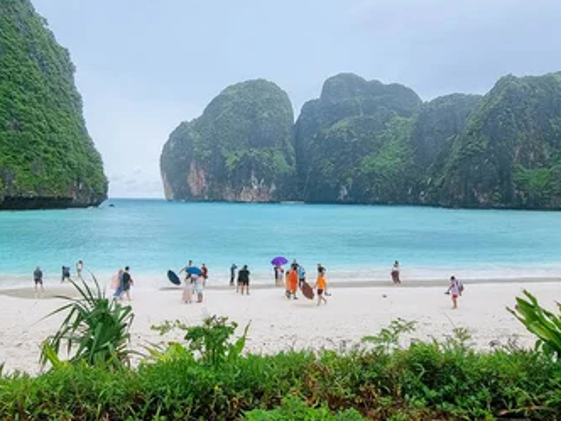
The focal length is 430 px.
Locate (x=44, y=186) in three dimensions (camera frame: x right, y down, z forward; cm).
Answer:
(-4150, -425, 7419)

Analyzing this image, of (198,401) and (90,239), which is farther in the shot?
(90,239)

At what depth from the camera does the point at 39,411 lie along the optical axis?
2513 mm

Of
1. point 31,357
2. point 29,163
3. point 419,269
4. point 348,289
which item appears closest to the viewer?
point 31,357

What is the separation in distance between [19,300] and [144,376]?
15.3 m

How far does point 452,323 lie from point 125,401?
11.0m

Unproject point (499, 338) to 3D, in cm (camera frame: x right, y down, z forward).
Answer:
(492, 288, 1024)

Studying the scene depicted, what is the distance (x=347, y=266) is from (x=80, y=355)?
72.9 feet

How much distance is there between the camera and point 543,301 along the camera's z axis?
1653 cm

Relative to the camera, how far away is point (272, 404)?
276 centimetres

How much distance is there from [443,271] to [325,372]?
22.9m

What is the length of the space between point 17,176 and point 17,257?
5337 cm

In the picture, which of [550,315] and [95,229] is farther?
[95,229]

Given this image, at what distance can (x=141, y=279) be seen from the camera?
815 inches

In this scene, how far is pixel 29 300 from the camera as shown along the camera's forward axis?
1540 cm

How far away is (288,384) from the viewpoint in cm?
288

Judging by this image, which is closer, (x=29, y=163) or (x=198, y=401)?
(x=198, y=401)

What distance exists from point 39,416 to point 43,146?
86.1 metres

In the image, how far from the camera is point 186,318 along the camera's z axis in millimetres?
12952

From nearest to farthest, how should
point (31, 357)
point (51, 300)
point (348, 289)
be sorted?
point (31, 357) → point (51, 300) → point (348, 289)

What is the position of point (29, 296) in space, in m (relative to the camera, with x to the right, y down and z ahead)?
(-9.49, 3.22, 16.13)

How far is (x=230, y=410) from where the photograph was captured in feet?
8.83

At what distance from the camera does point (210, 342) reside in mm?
3007
